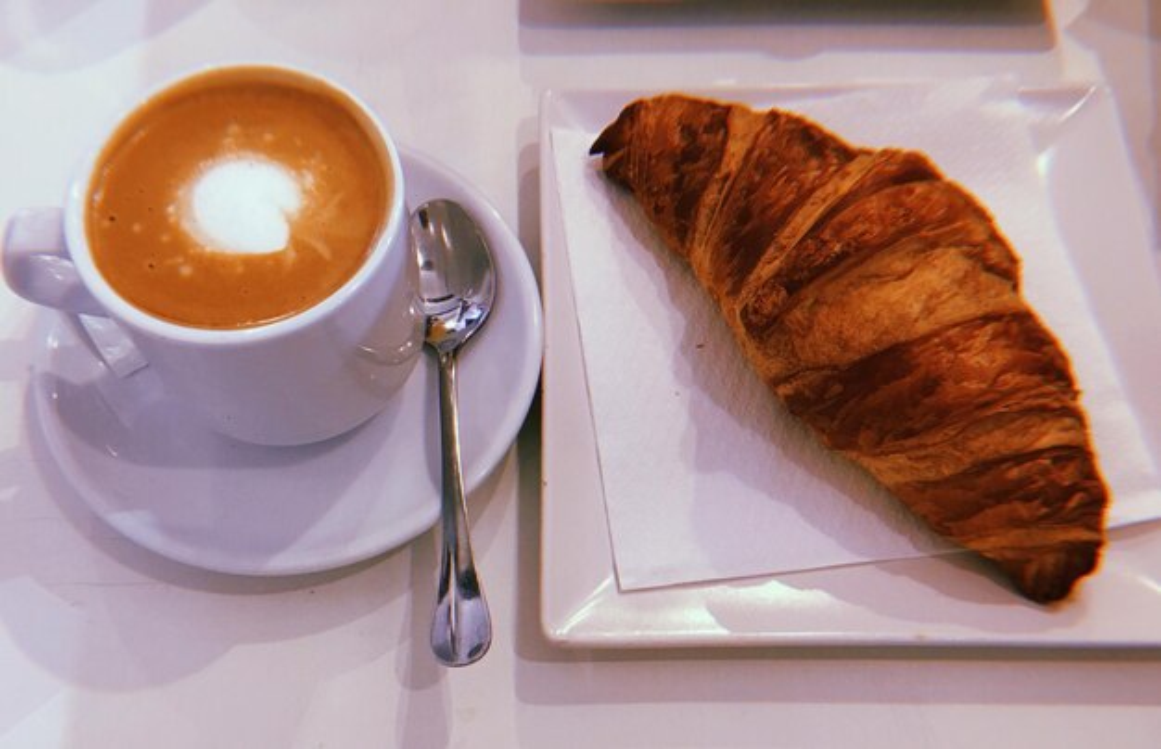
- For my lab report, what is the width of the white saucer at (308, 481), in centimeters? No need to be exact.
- 13 cm.
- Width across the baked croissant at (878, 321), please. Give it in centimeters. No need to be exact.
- 8 cm.
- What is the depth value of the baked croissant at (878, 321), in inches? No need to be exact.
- 12 in.
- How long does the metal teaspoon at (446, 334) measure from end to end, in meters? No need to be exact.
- 0.13 m.
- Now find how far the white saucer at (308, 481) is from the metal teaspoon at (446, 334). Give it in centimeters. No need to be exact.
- 6 cm.
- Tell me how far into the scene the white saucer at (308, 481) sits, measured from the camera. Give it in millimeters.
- 312 mm.
